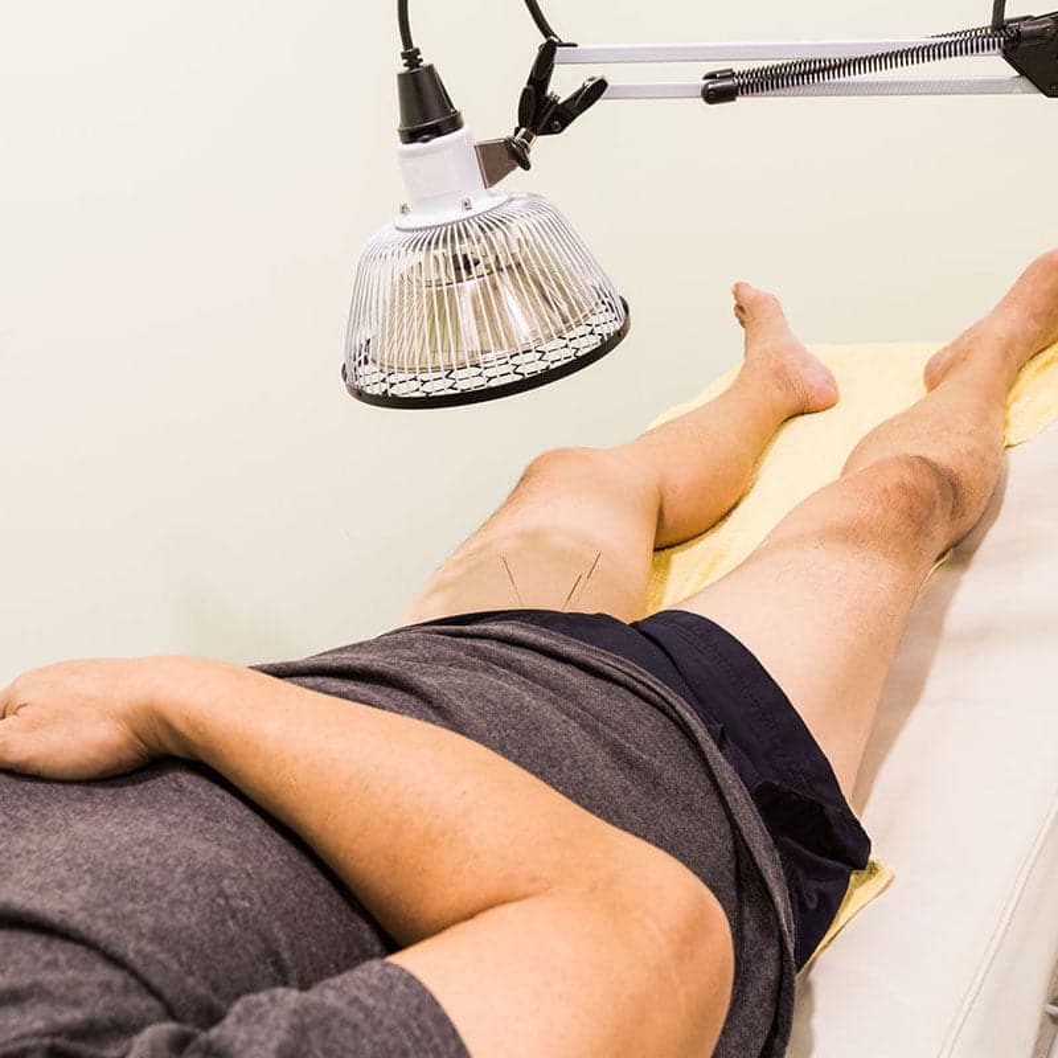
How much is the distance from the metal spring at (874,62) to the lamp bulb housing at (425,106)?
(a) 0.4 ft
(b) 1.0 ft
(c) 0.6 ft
(b) 1.0 ft
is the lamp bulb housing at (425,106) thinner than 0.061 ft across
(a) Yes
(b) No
(b) No
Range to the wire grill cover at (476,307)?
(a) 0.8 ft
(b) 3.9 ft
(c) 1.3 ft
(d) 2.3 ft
(b) 3.9 ft
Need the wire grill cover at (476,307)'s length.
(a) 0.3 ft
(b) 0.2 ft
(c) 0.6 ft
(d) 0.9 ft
(c) 0.6 ft
